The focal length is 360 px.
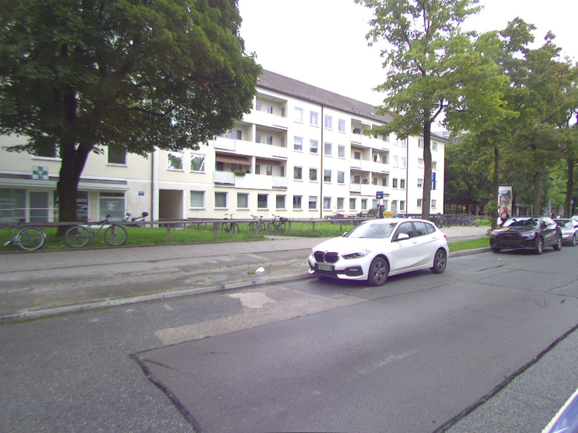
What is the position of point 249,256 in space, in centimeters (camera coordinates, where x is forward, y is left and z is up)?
(1108, 122, -116)

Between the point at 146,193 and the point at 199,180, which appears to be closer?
the point at 146,193

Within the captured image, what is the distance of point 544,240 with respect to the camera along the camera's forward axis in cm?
1400

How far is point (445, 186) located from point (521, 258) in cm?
4826

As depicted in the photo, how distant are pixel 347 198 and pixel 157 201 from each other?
2195cm

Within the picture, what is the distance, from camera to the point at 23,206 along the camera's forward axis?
74.8 ft

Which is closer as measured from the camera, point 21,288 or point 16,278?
point 21,288

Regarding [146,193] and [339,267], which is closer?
[339,267]

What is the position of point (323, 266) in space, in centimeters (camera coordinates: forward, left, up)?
(792, -77, -106)

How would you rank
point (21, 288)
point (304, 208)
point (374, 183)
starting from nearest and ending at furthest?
point (21, 288) → point (304, 208) → point (374, 183)

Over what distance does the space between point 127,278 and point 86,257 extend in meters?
2.93

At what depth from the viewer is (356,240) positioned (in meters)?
8.07

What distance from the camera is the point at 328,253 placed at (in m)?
7.87

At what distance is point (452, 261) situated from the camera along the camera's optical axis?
1150 centimetres

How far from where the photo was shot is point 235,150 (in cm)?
3201

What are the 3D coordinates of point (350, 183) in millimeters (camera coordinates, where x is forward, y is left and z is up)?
(42009, -7245, 3777)

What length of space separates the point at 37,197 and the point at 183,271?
777 inches

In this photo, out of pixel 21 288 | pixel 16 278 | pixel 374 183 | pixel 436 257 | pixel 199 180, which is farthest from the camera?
pixel 374 183

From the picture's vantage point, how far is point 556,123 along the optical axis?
23.1 meters

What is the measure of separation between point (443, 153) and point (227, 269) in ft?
181

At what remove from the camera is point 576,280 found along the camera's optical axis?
7.77 m

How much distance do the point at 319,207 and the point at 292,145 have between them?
7199 millimetres

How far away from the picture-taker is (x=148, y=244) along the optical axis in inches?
505
